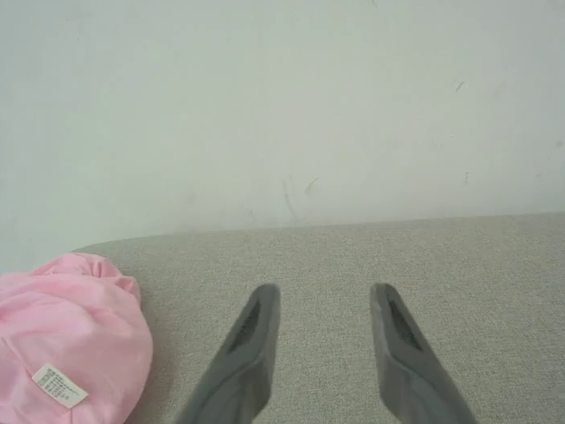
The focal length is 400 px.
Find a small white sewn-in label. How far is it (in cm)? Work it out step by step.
Location: (54, 382)
Edge pixels: (38, 370), (78, 402)
Span in the image = sqrt((78 - 38)^2 + (402 - 370)^2) = 51 px
True span ≈ 2.8 cm
Distance from the camera = focal length * true span / span in the image = 400 * 2.8 / 51 = 22.0 cm
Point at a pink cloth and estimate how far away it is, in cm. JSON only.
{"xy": [54, 315], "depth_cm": 24.9}
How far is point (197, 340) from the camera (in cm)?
30.8
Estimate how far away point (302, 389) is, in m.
0.260
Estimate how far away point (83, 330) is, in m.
0.234
